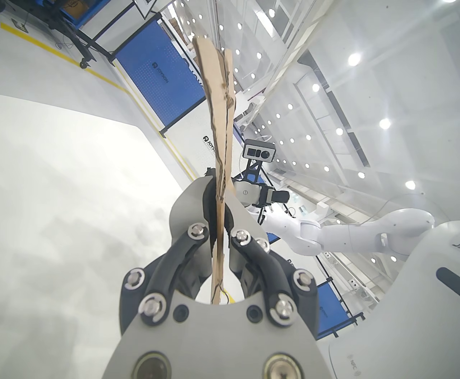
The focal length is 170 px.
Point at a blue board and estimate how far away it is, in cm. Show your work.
Pixel: (149, 58)
Edges: (134, 36), (187, 110)
Size in pixels = sqrt((187 - 134)^2 + (110 - 36)^2) = 91 px
Physical size ≈ 148.1 cm
Distance = focal length * physical size / size in pixels = 170 * 148.1 / 91 = 276.7 cm
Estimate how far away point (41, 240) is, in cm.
19.0
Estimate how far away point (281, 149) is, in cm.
668.5
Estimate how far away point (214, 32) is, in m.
4.873
